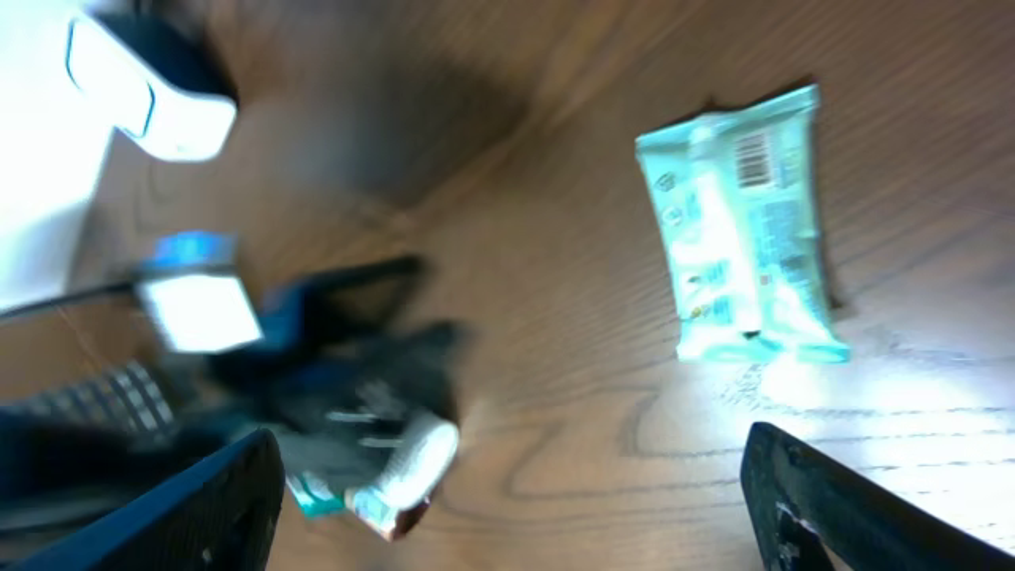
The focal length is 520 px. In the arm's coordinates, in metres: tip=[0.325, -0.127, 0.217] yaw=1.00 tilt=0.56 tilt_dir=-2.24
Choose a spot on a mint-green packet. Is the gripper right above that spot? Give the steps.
Mint-green packet: at (723, 160)
Going straight down, the gripper lands at: (728, 221)
Offset right in the image ≈ -0.007 m
Offset up in the image ≈ 0.030 m
Image right, in the arm's axes = (cos(yaw), sin(yaw)) = (cos(1.00), sin(1.00)) = (0.540, 0.841)
Image up, in the arm's axes = (-sin(yaw), cos(yaw)) = (-0.841, 0.540)
Move = offset right * image right + offset up * image up = -0.007 * (0.540, 0.841) + 0.030 * (-0.841, 0.540) = (-0.029, 0.010) m
Target = tip + move = (0.325, -0.127) + (-0.029, 0.010) = (0.296, -0.117) m
Distance to move = sqrt((-0.029)^2 + 0.010^2) = 0.031 m
Lined up (within 0.02 m)? 0.031 >= 0.02, so no
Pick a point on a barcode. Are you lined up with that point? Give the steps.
Barcode: at (752, 143)
Going straight down, the gripper lands at: (728, 221)
Offset right in the image ≈ 0.004 m
Offset up in the image ≈ 0.040 m
Image right, in the arm's axes = (cos(yaw), sin(yaw)) = (cos(1.00), sin(1.00)) = (0.540, 0.841)
Image up, in the arm's axes = (-sin(yaw), cos(yaw)) = (-0.841, 0.540)
Move = offset right * image right + offset up * image up = 0.004 * (0.540, 0.841) + 0.040 * (-0.841, 0.540) = (-0.031, 0.025) m
Target = tip + move = (0.325, -0.127) + (-0.031, 0.025) = (0.294, -0.102) m
Distance to move = sqrt((-0.031)^2 + 0.025^2) = 0.040 m
Lined up (within 0.02 m)? 0.040 >= 0.02, so no
